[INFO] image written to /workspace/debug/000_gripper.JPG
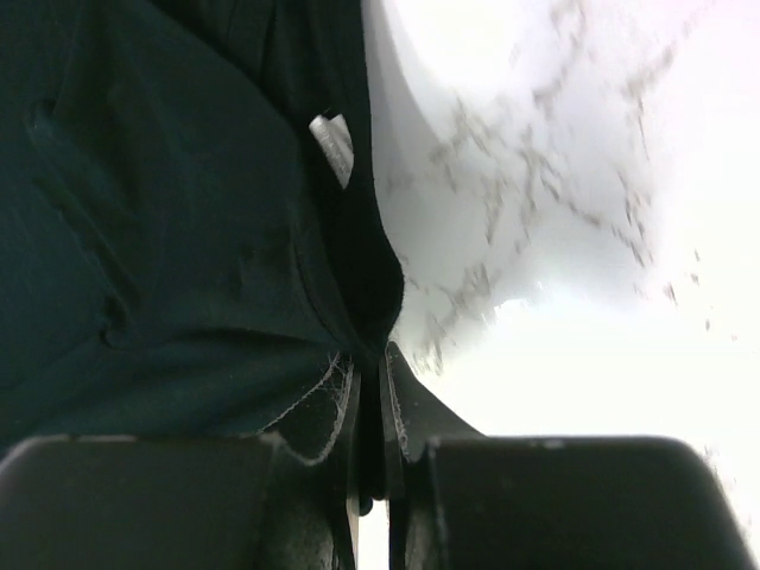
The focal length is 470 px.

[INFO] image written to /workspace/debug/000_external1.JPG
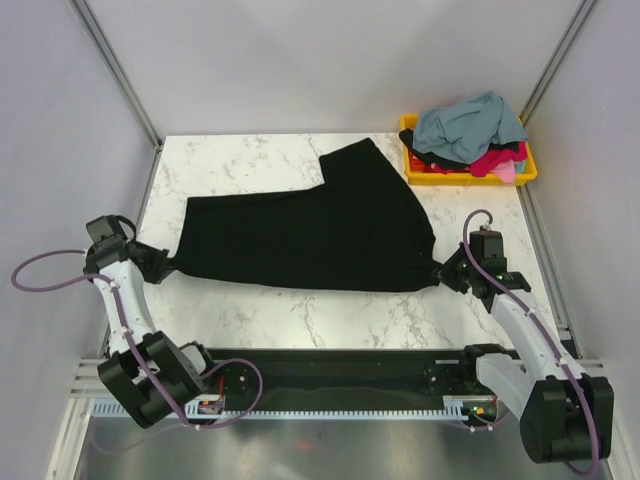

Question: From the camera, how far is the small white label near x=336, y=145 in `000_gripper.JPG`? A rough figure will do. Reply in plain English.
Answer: Estimated at 0.19 m.

